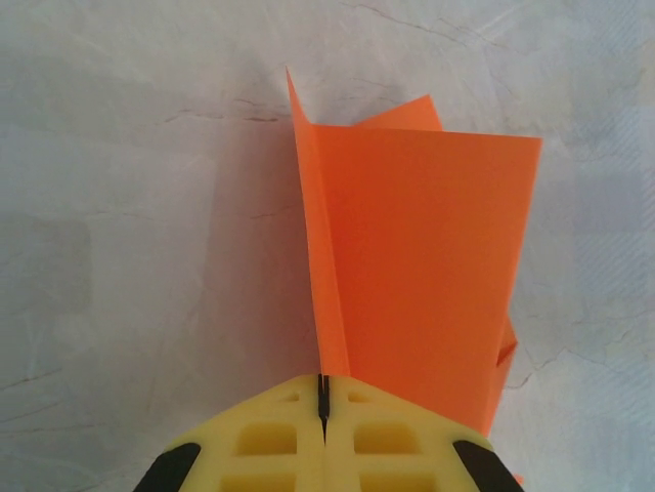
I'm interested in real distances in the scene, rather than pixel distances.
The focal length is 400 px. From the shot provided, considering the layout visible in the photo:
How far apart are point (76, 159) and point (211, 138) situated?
3.2 cm

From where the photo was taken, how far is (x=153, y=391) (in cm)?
9.3

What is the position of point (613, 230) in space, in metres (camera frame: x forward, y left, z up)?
(0.277, -0.203, 0.012)

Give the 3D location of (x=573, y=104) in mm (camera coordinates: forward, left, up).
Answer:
(244, -155, 88)

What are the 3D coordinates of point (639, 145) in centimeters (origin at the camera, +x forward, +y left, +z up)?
(31.9, -25.5, 8.2)

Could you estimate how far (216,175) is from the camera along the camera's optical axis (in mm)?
105

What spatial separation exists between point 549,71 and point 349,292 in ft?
0.65

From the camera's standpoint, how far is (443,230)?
110 millimetres

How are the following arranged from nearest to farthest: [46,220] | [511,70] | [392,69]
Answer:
[46,220] → [392,69] → [511,70]

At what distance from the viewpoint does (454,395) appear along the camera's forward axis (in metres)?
0.12

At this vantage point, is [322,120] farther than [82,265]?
Yes

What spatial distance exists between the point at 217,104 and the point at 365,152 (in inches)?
1.65

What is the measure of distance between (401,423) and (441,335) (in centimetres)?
5.0

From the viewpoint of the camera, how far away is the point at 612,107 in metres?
0.28

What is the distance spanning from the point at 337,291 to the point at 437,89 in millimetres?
100

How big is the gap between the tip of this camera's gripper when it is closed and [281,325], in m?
0.03

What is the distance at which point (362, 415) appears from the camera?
0.230ft

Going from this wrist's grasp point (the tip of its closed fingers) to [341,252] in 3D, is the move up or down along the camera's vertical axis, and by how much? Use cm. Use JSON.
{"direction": "up", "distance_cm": 3.4}

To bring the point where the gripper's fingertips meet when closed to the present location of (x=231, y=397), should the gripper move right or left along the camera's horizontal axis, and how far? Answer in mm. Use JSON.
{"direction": "left", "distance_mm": 24}

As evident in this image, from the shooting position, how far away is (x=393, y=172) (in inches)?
4.38

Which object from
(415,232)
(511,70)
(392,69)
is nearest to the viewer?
(415,232)

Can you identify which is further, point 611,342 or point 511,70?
point 611,342

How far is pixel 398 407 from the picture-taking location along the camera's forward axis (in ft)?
0.24

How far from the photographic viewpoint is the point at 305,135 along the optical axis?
0.380 ft

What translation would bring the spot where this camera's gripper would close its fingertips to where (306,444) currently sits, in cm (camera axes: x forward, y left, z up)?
(-3.1, 0.3, 0.5)

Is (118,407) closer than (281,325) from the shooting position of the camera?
Yes

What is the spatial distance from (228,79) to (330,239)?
0.168ft
